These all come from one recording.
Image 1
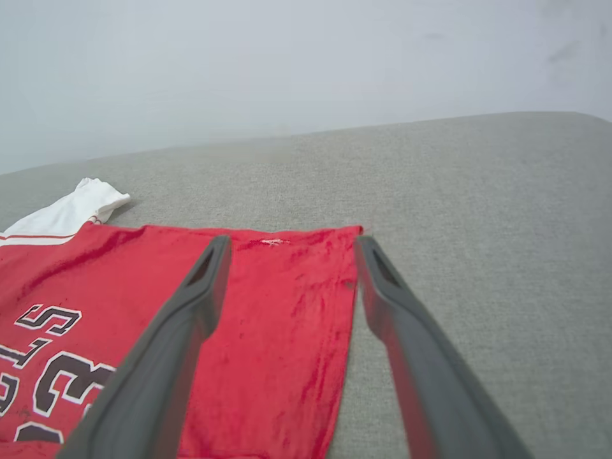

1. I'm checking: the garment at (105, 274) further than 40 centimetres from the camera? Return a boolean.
false
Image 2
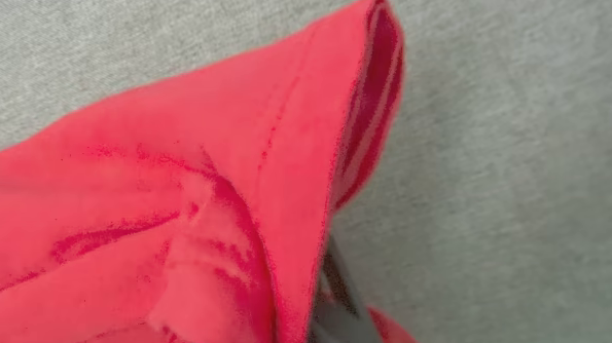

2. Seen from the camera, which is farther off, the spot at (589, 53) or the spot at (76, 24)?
the spot at (76, 24)
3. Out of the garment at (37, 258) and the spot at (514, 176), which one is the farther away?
the garment at (37, 258)
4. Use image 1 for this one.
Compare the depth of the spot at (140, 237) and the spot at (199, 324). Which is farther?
the spot at (140, 237)
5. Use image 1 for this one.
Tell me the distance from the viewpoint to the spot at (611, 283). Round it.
around 22 centimetres
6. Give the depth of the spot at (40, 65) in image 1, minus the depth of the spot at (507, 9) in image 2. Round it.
42 centimetres
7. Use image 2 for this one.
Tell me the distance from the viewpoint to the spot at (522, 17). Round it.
around 15 centimetres
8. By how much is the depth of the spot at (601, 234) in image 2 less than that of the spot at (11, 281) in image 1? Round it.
15 centimetres
